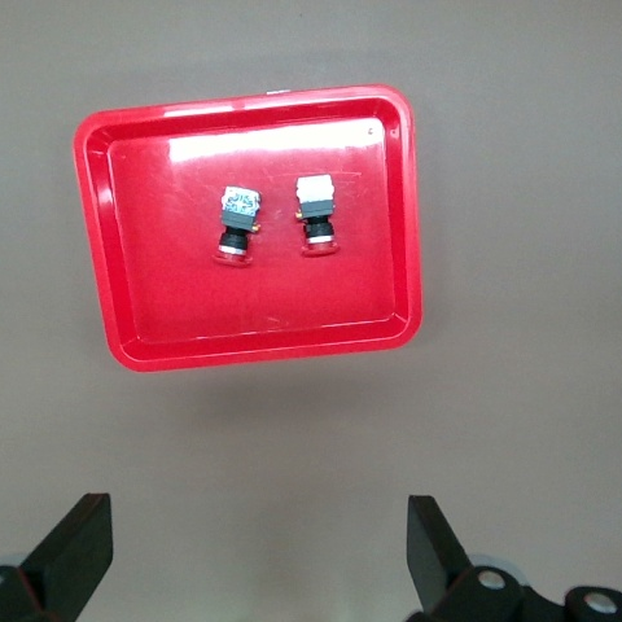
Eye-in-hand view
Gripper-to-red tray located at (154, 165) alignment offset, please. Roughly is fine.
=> I'd say 13 centimeters left and 19 centimeters up.
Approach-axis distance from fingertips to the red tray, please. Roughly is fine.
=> Still 37 centimeters.
